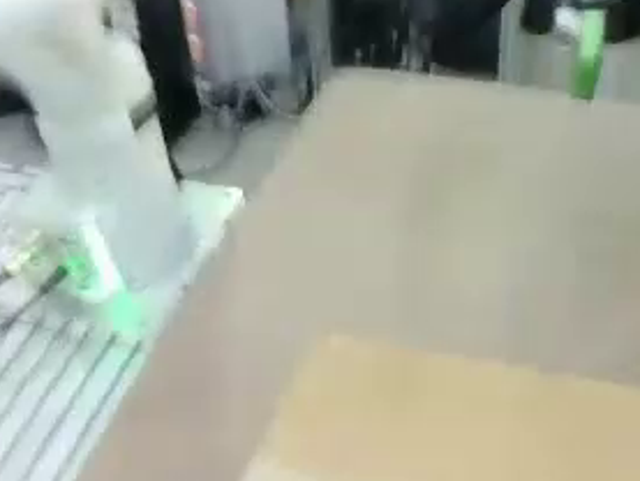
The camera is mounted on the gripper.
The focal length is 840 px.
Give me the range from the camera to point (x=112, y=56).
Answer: It's about 0.677 meters away.
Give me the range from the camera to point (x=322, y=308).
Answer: It's about 0.612 meters away.
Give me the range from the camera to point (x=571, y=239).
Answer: It's about 0.649 meters away.
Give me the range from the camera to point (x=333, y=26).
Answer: It's about 2.272 meters away.
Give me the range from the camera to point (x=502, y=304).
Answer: It's about 0.600 meters away.
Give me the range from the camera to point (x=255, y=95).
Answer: It's about 2.379 meters away.
